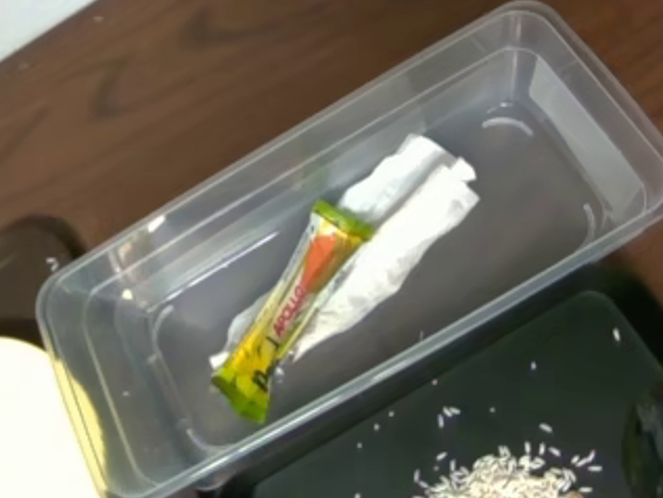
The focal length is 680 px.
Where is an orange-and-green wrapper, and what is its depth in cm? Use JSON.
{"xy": [335, 235], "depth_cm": 42.3}
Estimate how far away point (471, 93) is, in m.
0.42
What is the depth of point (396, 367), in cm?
36.7
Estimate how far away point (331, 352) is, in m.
0.42
